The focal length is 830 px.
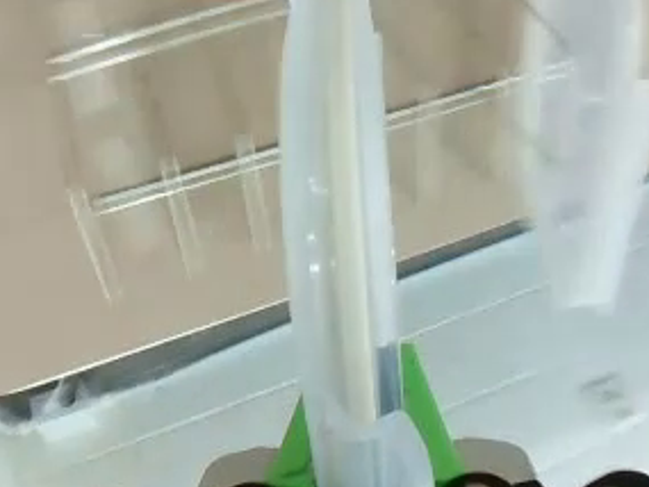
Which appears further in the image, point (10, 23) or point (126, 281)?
point (126, 281)

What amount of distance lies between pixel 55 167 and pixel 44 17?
8.5 cm

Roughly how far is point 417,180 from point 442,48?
0.090m

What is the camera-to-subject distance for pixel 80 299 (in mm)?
476

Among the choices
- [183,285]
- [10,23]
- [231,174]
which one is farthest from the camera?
[183,285]

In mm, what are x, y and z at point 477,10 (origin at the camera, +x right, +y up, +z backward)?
(80, 125, -424)

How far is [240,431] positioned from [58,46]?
1.417 metres

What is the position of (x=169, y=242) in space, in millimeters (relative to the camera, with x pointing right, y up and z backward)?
(-89, 0, -470)

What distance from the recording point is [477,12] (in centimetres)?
42.6

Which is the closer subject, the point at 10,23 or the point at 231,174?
the point at 10,23

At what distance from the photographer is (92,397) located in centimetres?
175.9

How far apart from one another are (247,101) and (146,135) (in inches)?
2.16

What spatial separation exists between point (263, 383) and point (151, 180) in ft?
4.471

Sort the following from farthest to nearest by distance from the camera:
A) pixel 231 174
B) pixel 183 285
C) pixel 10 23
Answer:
pixel 183 285, pixel 231 174, pixel 10 23

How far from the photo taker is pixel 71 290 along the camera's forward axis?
470mm

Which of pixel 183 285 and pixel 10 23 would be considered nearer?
pixel 10 23

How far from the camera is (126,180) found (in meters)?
0.433

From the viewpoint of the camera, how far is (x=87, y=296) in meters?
0.477

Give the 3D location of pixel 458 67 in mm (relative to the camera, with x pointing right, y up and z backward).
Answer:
(74, 98, -446)

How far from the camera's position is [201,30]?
389 millimetres

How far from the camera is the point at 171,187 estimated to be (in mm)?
445

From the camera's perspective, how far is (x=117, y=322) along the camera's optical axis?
0.496m

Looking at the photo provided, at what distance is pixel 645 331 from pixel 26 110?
1.615m
